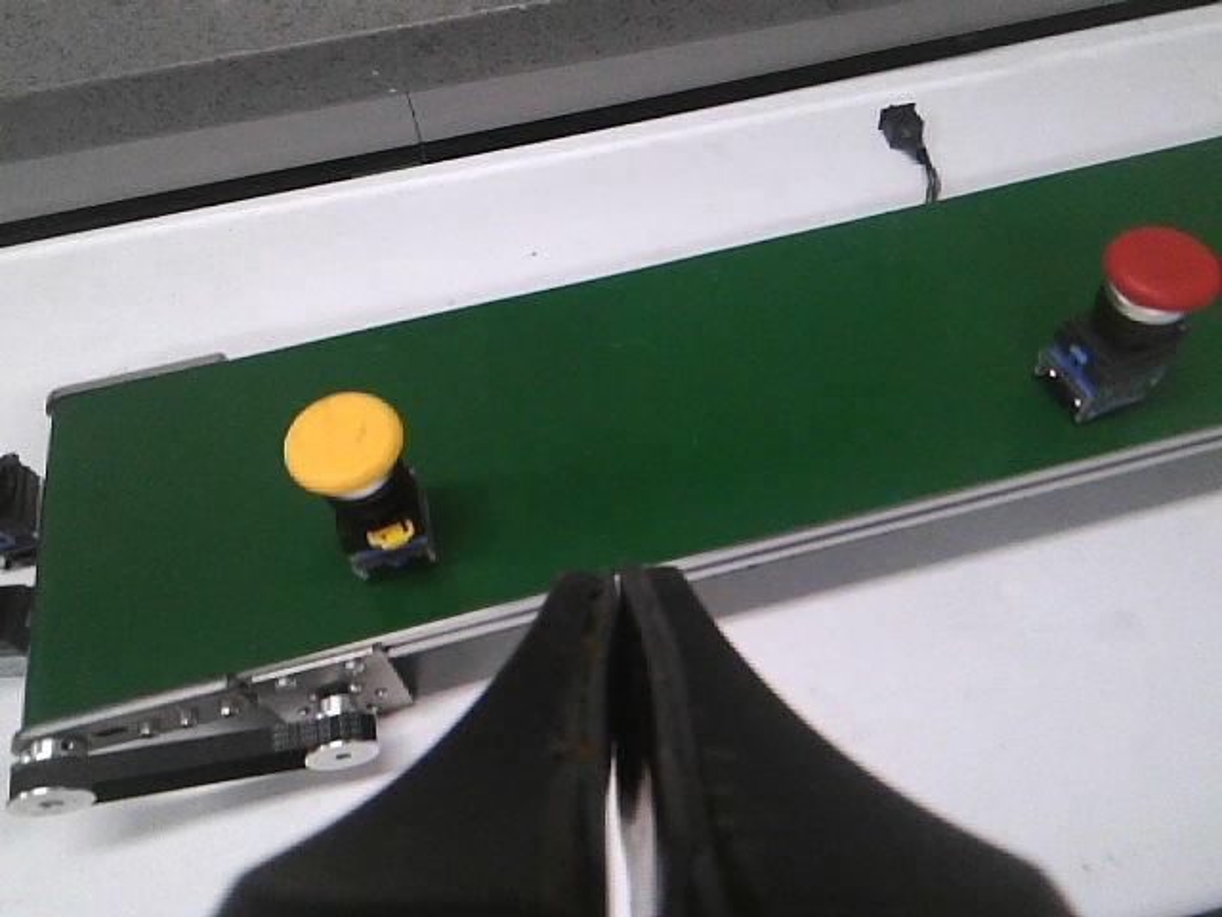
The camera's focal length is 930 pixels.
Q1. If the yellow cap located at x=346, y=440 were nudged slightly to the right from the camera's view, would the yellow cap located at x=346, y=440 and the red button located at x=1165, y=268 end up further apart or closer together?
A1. closer together

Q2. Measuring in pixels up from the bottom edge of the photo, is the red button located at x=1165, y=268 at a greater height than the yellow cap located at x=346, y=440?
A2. yes

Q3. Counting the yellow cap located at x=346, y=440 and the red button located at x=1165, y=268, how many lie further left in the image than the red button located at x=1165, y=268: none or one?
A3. one

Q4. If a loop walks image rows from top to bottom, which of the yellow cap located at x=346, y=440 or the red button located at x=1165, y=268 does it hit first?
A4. the red button

